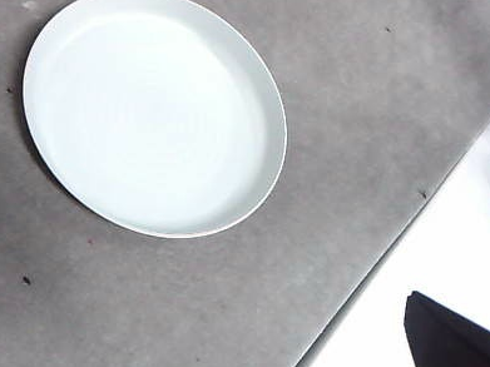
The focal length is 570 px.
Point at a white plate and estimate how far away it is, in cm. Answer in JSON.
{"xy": [154, 110], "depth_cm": 39.9}
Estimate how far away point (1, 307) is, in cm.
31.8
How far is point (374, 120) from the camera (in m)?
0.483
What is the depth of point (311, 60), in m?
0.481
